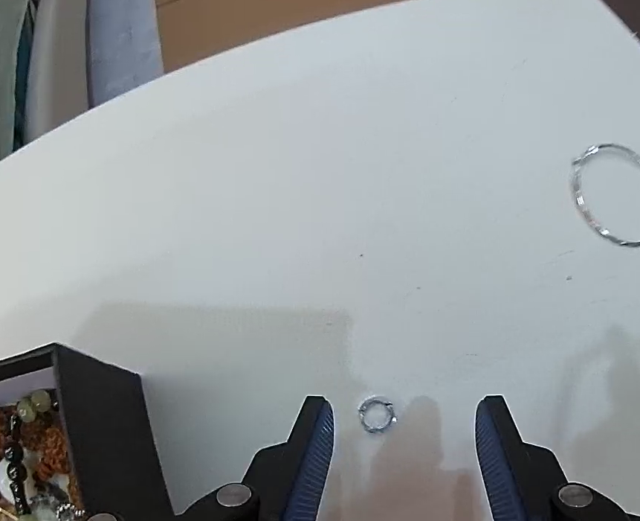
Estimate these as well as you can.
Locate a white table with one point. (324, 219)
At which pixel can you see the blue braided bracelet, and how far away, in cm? I can't see the blue braided bracelet here.
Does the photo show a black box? Yes.
